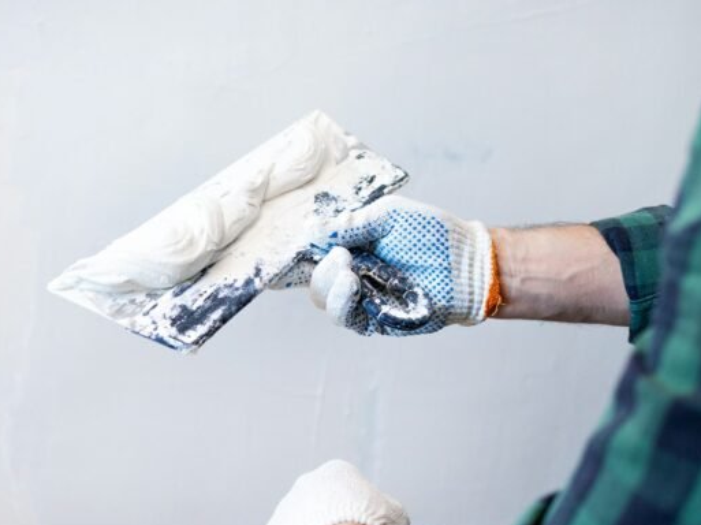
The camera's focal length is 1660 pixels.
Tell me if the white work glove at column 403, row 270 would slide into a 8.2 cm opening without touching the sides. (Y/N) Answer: N.
